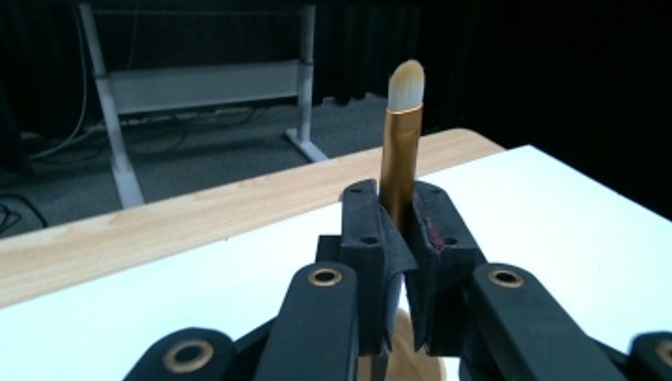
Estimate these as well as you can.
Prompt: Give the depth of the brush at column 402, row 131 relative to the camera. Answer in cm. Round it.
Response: 9 cm

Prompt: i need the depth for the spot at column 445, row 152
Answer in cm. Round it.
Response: 51 cm

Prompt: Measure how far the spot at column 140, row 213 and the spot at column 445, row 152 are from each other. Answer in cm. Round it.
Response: 35 cm

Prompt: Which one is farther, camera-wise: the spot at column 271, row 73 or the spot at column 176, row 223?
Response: the spot at column 271, row 73

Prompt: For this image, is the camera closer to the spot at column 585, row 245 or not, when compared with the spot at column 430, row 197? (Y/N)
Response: N

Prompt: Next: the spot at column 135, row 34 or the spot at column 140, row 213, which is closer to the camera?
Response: the spot at column 140, row 213

